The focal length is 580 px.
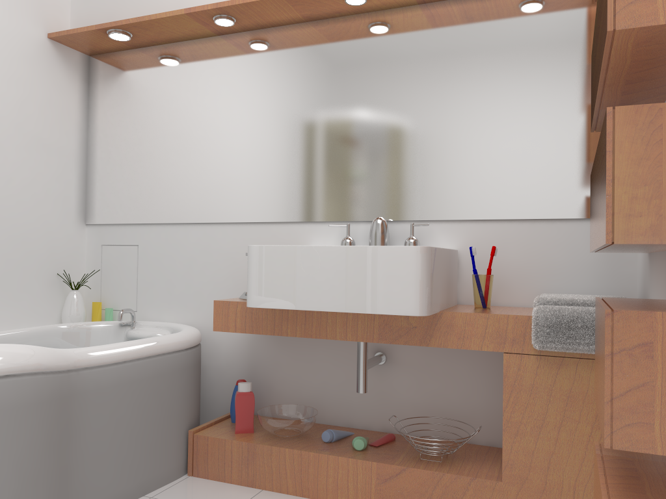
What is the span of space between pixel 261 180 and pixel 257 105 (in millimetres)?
347

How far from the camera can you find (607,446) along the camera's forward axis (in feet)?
3.34

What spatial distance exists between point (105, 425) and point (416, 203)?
141 cm

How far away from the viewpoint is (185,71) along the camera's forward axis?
2.79 meters

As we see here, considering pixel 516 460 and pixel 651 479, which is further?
pixel 516 460

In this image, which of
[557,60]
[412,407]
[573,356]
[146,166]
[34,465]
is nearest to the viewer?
[34,465]

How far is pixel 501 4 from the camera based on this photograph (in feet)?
7.33

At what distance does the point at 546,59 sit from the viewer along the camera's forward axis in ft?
7.11

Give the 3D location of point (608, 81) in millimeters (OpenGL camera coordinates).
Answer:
(629, 384, -1317)

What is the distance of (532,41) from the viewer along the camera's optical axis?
2.19 meters

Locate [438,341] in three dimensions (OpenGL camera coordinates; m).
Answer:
(0.35, -0.31, -1.95)

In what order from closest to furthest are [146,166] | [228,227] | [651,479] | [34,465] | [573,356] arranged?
[651,479]
[34,465]
[573,356]
[228,227]
[146,166]

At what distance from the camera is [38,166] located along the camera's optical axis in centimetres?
274

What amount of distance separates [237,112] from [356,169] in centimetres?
66

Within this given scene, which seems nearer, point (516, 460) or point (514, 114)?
point (516, 460)

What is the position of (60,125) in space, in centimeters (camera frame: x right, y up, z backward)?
(-135, 62, -286)

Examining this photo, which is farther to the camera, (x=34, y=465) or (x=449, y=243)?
(x=449, y=243)

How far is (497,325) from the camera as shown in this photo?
6.14 feet

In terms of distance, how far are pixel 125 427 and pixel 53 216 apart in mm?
1290

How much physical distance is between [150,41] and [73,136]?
0.62m

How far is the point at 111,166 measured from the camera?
2.95 metres

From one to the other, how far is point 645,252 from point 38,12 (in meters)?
2.78

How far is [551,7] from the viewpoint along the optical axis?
7.10ft
